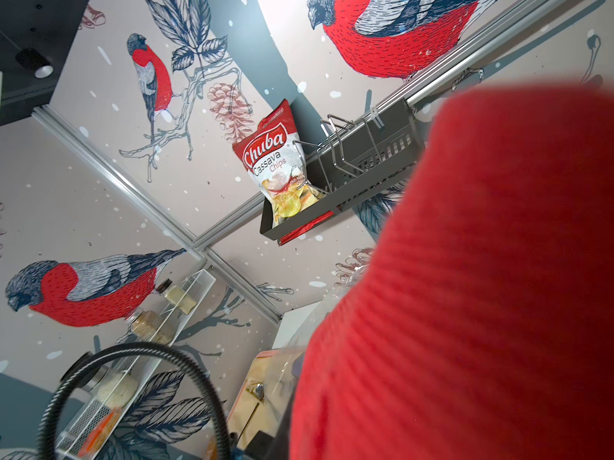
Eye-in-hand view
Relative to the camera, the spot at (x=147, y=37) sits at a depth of 60 centimeters.
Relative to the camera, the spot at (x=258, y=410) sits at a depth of 78 centimeters.
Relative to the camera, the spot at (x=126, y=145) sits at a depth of 80 centimeters.
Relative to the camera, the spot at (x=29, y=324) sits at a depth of 64 centimeters.
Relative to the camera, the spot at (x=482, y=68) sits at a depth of 46 centimeters.
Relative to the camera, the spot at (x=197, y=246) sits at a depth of 93 centimeters.
